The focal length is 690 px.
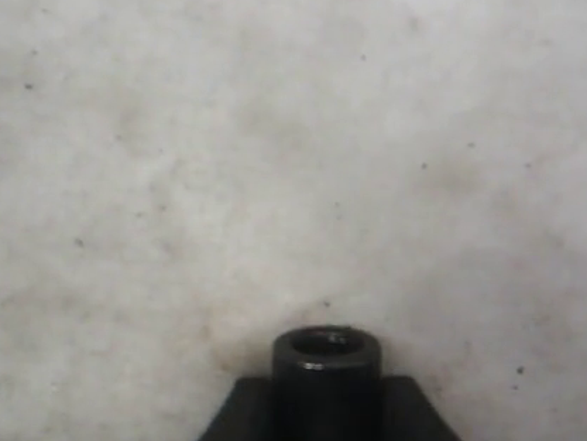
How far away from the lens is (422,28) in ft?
0.37

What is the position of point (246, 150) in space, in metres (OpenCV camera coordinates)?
(-0.008, -0.012, 0.117)

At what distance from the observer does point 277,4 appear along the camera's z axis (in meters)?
0.11

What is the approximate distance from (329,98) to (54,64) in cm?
4.5

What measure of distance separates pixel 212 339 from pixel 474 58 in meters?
0.07

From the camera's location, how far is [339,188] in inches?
4.61

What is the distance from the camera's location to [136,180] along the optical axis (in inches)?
4.66

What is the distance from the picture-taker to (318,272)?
11.9 cm

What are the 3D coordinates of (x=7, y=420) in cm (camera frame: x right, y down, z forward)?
(-5.0, 3.5, 12.5)

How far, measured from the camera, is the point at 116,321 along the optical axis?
0.400ft

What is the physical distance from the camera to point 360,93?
11.5 cm

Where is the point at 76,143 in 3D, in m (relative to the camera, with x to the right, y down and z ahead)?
(-0.036, -0.013, 0.118)

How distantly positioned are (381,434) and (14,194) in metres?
0.07

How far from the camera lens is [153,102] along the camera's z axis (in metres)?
0.12

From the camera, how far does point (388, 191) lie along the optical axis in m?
0.12

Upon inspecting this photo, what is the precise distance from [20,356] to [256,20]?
0.07 metres

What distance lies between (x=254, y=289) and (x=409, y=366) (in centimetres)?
3.1

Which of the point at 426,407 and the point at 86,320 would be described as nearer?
the point at 426,407

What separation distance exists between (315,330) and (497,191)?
3.9 cm
